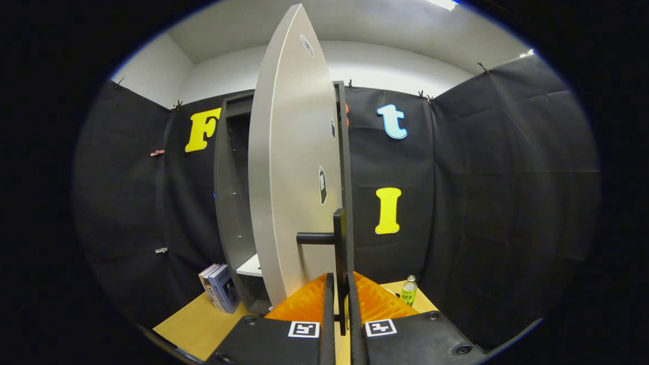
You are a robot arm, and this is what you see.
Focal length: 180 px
Check if point x=408, y=152 is closer to camera than the bottle located at x=408, y=290. True or false? -> false
Depth comparison between the cabinet located at x=231, y=199 and point x=425, y=168: which is farther? -> point x=425, y=168
How far are the cabinet located at x=231, y=199 and the bottle located at x=408, y=290 from each other (centimetres)? -> around 73.4 centimeters
In terms of depth, which comes first from the camera: point x=190, y=208 or point x=242, y=231? -> point x=242, y=231
How long would a straight line from point x=437, y=102 to point x=408, y=152 be (centimetres)? -> around 48.8 centimeters
How far are point x=425, y=168 and point x=242, y=231 from each other (centimetres)? -> around 103.4 centimeters
